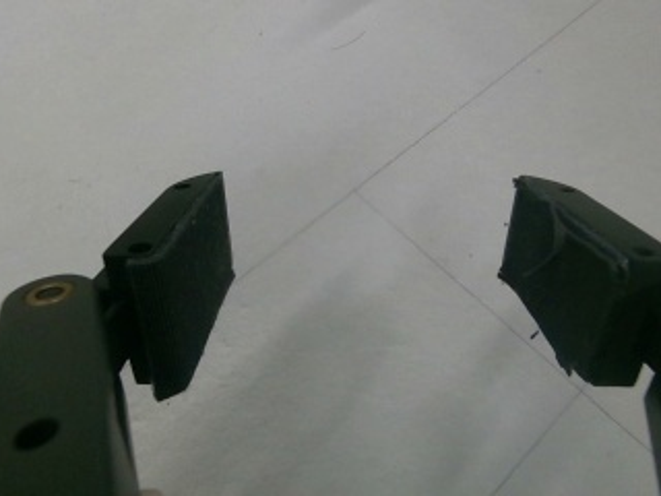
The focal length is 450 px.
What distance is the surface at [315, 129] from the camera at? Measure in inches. Around 7 in.
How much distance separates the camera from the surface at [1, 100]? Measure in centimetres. Close to 19 cm.
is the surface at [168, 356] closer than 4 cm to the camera Nope.
